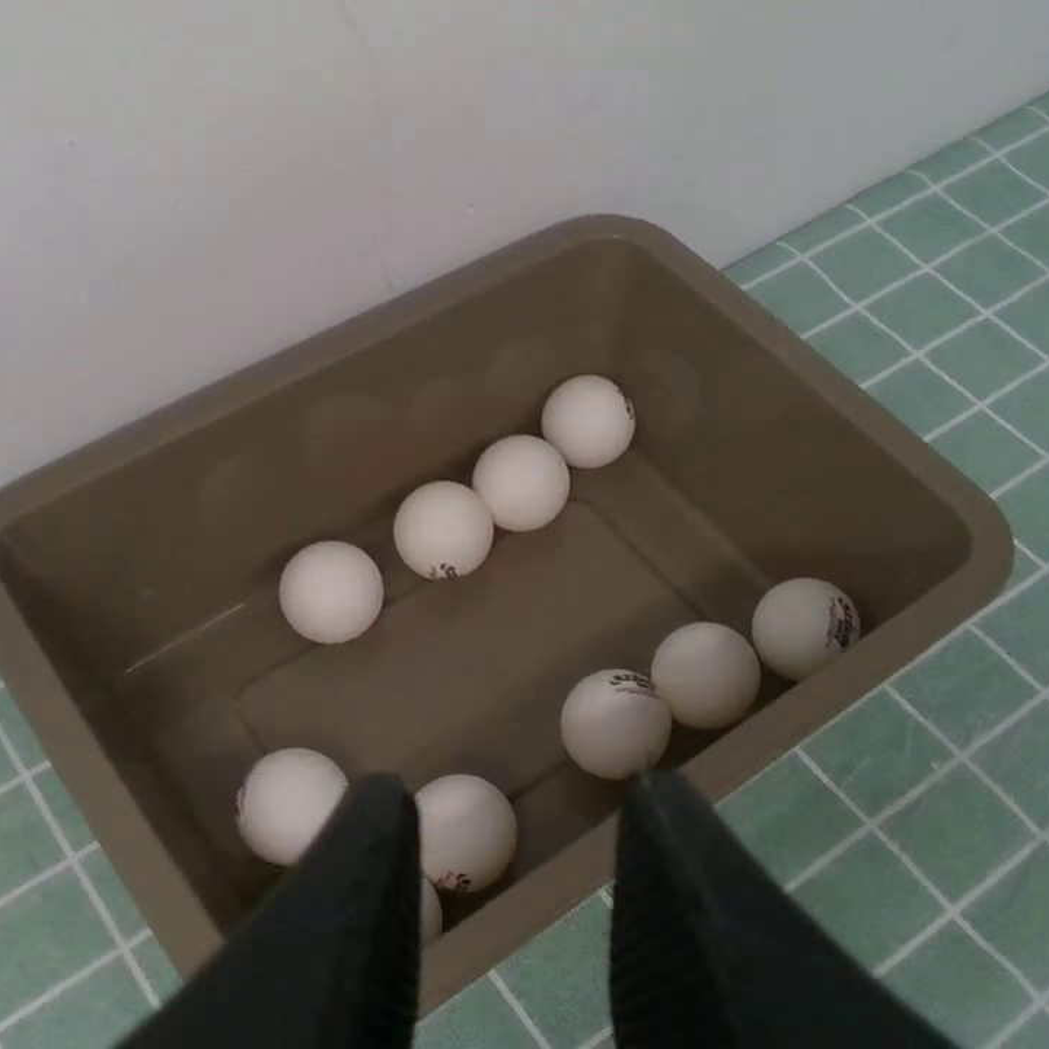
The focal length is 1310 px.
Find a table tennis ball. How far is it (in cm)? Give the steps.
Position in the image: (523, 482)
Opposite edges: (498, 440), (548, 522)
Span in pixels = √((548 − 498)² + (522 − 440)²) = 96 px
Physical span ≈ 4.0 cm
Depth = focal length × physical span / span in pixels = 1310 × 4.0 / 96 = 54.6 cm
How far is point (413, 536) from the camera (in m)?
0.52
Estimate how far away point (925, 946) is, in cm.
45.3
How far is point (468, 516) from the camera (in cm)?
52.4
